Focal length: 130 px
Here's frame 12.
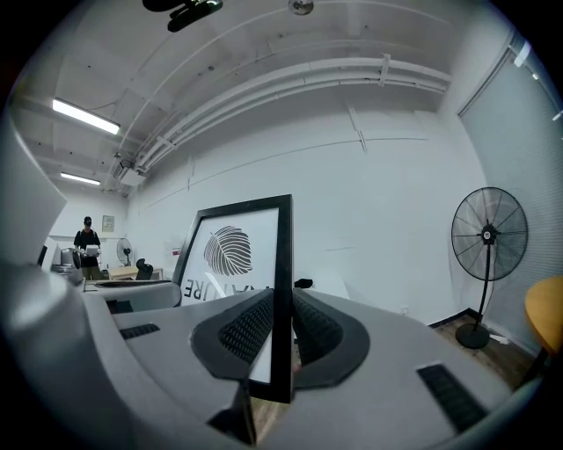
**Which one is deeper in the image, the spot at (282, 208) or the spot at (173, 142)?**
the spot at (173, 142)

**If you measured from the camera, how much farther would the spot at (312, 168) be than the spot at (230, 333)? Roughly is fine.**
about 50 inches

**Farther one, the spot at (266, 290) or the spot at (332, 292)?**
the spot at (332, 292)

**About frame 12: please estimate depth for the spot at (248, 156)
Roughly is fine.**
about 62 inches

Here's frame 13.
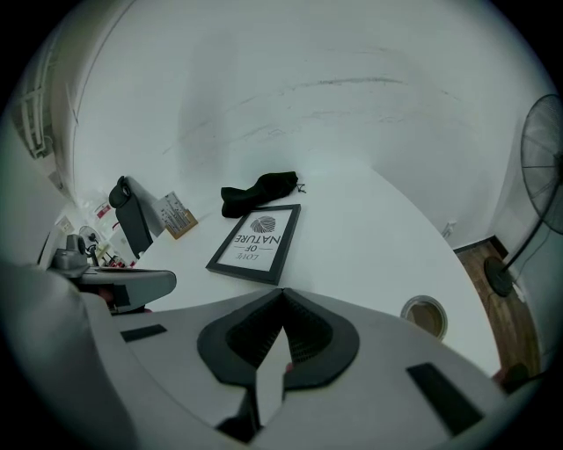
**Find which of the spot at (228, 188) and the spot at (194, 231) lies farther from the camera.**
the spot at (228, 188)

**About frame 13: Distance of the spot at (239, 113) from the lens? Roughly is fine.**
about 15 inches

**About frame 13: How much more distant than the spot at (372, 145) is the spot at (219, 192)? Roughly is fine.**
about 8 inches

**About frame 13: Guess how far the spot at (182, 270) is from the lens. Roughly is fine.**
about 11 inches

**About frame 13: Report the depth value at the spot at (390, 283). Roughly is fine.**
about 6 inches

